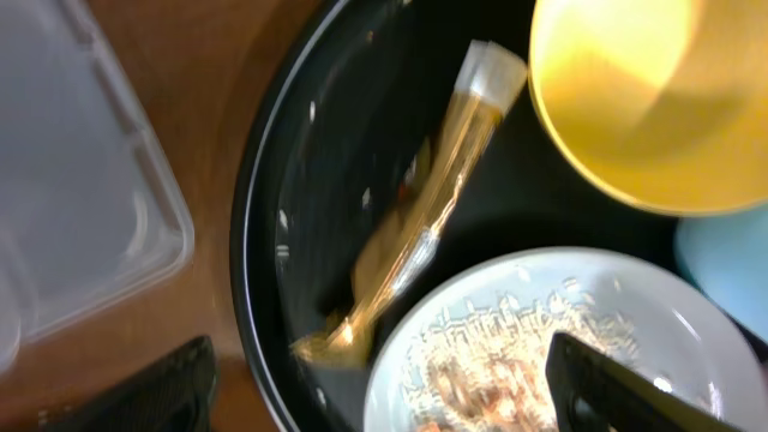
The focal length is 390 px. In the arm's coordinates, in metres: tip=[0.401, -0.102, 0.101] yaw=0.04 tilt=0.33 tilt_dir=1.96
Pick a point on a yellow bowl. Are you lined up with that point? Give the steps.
Yellow bowl: at (649, 97)
Going straight down, the gripper lands at: (403, 271)
Gap right in the picture ≈ 0.107 m
Gap up in the picture ≈ 0.076 m
Picture right, in the arm's axes = (cos(yaw), sin(yaw)) = (cos(0.04), sin(0.04)) = (0.999, 0.040)
Picture up, in the arm's axes = (-sin(yaw), cos(yaw)) = (-0.040, 0.999)
Move = gap right * picture right + gap up * picture up = 0.107 * (0.999, 0.040) + 0.076 * (-0.040, 0.999) = (0.104, 0.080) m
New position = tip + move = (0.401, -0.102) + (0.104, 0.080) = (0.505, -0.022) m
Length of the move = sqrt(0.104^2 + 0.080^2) = 0.131 m
Lined up (within 0.02 m)? 0.131 >= 0.02, so no
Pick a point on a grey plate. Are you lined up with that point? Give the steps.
Grey plate: at (527, 324)
Going straight down, the gripper lands at: (403, 271)
Gap right in the picture ≈ 0.061 m
Gap up in the picture ≈ -0.033 m
Picture right, in the arm's axes = (cos(yaw), sin(yaw)) = (cos(0.04), sin(0.04)) = (0.999, 0.040)
Picture up, in the arm's axes = (-sin(yaw), cos(yaw)) = (-0.040, 0.999)
Move = gap right * picture right + gap up * picture up = 0.061 * (0.999, 0.040) + (-0.033) * (-0.040, 0.999) = (0.062, -0.031) m
New position = tip + move = (0.401, -0.102) + (0.062, -0.031) = (0.463, -0.133) m
Length of the move = sqrt(0.062^2 + (-0.031)^2) = 0.069 m
Lined up (within 0.02 m)? 0.069 >= 0.02, so no
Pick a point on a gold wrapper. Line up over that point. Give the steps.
Gold wrapper: at (419, 228)
Going straight down, the gripper lands at: (403, 271)
Gap right in the picture ≈ 0.007 m
Gap up in the picture ≈ 0.019 m
Picture right, in the arm's axes = (cos(yaw), sin(yaw)) = (cos(0.04), sin(0.04)) = (0.999, 0.040)
Picture up, in the arm's axes = (-sin(yaw), cos(yaw)) = (-0.040, 0.999)
Move = gap right * picture right + gap up * picture up = 0.007 * (0.999, 0.040) + 0.019 * (-0.040, 0.999) = (0.006, 0.019) m
New position = tip + move = (0.401, -0.102) + (0.006, 0.019) = (0.407, -0.083) m
Length of the move = sqrt(0.006^2 + 0.019^2) = 0.01992 m
Lined up to begin with (within 0.02 m)? 0.01992 < 0.02, so yes
